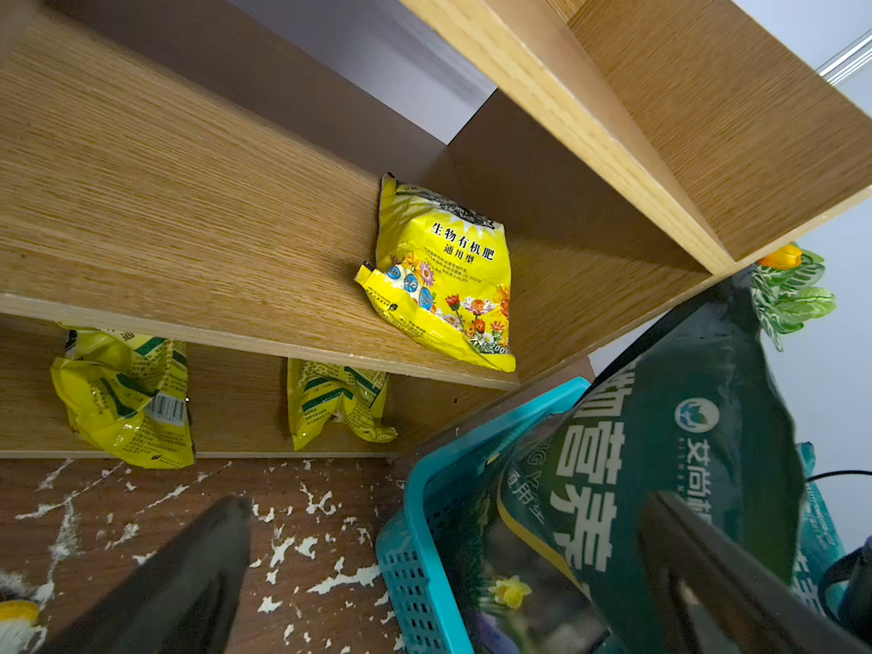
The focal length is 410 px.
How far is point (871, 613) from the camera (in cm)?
25.8
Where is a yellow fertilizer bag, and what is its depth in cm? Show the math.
Position in the image: (438, 285)
Edge pixels: (420, 343), (474, 212)
Size in pixels = √((474 - 420)² + (343 - 212)²) = 142 px
Real size ≈ 9.2 cm
Depth = focal length · real size / size in pixels = 410 · 9.2 / 142 = 26.6 cm
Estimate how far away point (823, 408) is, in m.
0.624
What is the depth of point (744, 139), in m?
0.238
